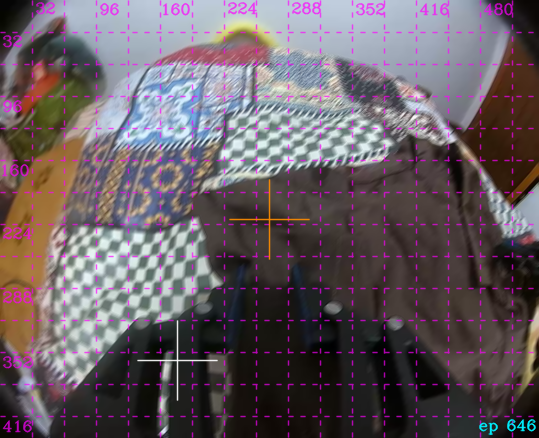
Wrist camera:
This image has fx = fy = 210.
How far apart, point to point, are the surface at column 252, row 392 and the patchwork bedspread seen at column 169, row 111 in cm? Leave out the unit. 34.7
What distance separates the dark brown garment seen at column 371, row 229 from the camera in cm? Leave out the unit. 12.3
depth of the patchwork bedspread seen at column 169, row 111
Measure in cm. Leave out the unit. 26.3
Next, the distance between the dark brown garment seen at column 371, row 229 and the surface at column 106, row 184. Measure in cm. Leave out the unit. 29.1
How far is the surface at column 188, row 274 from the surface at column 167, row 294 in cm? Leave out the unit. 3.1
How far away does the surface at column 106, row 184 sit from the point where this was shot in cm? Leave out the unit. 20.3
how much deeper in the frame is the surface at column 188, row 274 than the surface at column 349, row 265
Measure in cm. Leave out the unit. 4.6
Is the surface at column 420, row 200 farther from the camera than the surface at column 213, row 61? No.
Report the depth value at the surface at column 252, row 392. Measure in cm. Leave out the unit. 7.9
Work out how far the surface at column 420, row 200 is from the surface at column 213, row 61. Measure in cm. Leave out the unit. 40.3
